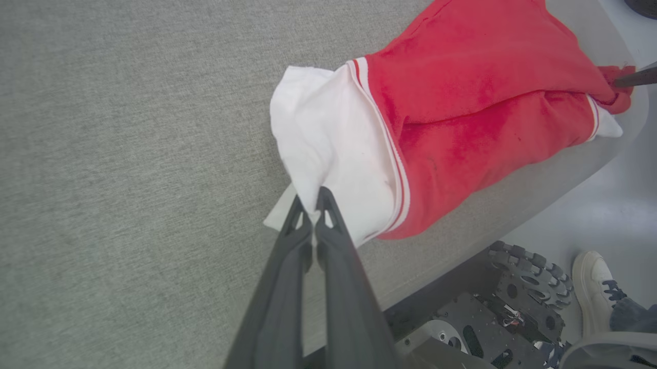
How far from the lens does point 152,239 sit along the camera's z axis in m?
0.147

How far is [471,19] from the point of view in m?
0.244

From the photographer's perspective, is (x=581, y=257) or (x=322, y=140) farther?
(x=581, y=257)

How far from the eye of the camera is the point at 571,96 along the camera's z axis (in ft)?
0.819

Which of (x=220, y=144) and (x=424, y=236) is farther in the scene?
(x=424, y=236)

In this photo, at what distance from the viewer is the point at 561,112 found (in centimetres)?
23.5

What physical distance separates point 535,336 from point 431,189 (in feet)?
1.658

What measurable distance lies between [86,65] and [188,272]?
0.148 m

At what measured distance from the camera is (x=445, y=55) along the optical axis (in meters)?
0.216

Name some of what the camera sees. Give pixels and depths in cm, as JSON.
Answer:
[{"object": "garment", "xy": [462, 103], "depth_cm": 20.8}]

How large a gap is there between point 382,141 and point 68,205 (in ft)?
0.631

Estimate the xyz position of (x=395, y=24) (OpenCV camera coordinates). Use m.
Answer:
(0.061, -0.137, 0.226)

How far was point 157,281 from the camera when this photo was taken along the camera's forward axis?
0.473ft

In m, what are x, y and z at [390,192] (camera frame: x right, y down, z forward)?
(0.039, 0.010, 0.158)

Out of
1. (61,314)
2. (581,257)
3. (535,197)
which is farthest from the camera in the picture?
(581,257)

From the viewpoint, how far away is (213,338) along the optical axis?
0.149 m

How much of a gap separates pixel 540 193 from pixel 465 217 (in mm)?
108

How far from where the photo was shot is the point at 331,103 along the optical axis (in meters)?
0.173
